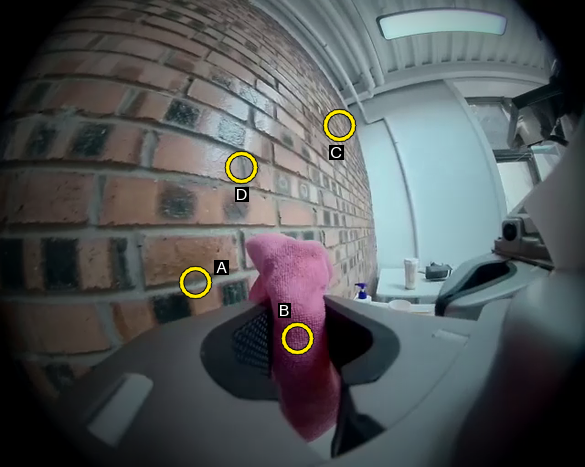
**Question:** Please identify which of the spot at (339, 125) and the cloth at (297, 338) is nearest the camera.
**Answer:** cloth at (297, 338)

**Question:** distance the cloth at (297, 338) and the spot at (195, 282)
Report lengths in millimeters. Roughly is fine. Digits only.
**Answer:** 127

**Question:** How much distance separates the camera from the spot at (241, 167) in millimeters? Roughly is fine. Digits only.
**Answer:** 192

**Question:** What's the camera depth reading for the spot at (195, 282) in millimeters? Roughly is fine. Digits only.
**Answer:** 134

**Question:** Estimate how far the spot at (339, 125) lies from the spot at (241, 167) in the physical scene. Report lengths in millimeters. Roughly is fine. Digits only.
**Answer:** 847

